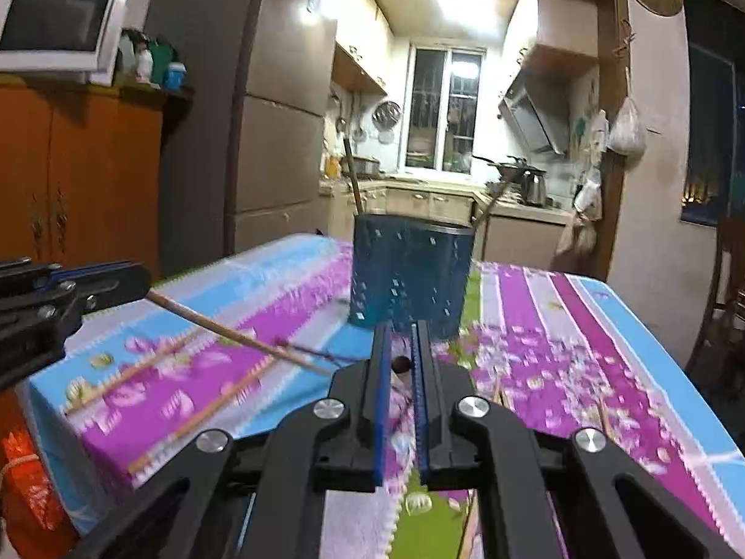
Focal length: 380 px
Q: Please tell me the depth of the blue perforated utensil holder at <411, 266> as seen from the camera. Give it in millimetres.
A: 439 mm
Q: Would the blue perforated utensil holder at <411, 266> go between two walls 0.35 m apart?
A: yes
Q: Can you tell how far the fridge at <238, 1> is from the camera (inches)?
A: 36 in
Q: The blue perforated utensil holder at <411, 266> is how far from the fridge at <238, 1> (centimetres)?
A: 106 cm
